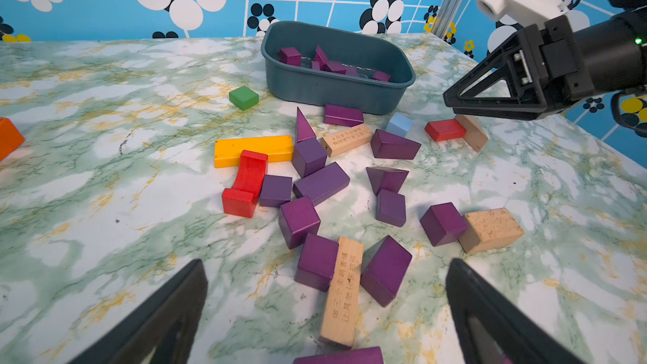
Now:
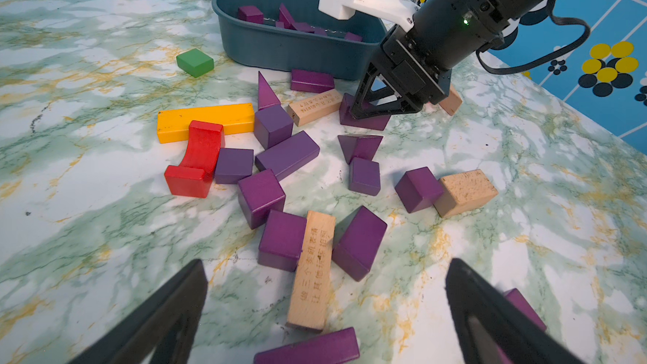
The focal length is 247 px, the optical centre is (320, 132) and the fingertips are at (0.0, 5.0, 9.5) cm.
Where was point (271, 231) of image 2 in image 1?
[308, 252]
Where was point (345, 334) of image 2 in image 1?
[372, 352]
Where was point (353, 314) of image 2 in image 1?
[379, 338]
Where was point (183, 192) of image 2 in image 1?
[234, 212]
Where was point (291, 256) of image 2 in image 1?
[325, 276]
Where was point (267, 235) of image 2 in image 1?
[304, 255]
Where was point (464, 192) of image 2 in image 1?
[489, 229]
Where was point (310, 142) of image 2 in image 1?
[341, 172]
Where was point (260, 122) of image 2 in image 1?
[299, 153]
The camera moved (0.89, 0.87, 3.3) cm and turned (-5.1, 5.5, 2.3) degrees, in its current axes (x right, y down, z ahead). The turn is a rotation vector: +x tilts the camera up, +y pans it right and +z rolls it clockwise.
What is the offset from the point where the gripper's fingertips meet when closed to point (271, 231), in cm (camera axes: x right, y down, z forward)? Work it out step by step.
In image 1: (308, 252)
Lens distortion: small
Without the rotation = (308, 252) rotated by (5.1, -5.5, -2.3) degrees = (289, 228)
Parallax in x = 289 − 271 = 18 px
Pixels from centre = 289 − 320 = -31 px
Depth = (focal length × move right − pixels from centre × move ahead) ÷ parallax = (247 × 0.89 − (-31) × 3.3) ÷ 18 = (219.83 − (-102.3)) ÷ 18 = 322.13 ÷ 18 = 17.9 cm
Right of the camera ≈ -3.6 cm
Down from the camera ≈ 6.8 cm
Offset = (right, down, depth) − fingertips = (-3.6, 6.8, 17.9) − (0.0, 5.0, 9.5) = (-3.6, 1.8, 8.4) cm
Is that point where the fingertips would close? no
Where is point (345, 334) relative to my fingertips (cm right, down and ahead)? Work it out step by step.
In image 1: (372, 352)
Lens distortion: small, but non-square pixels can throw off triangulation
Estimated depth ≈ 14.8 cm
Right of the camera ≈ 1.4 cm
Down from the camera ≈ 11.4 cm
Offset = (right, down, depth) − fingertips = (1.4, 11.4, 14.8) − (0.0, 5.0, 9.5) = (1.4, 6.4, 5.3) cm
Is that point where the fingertips would close? no
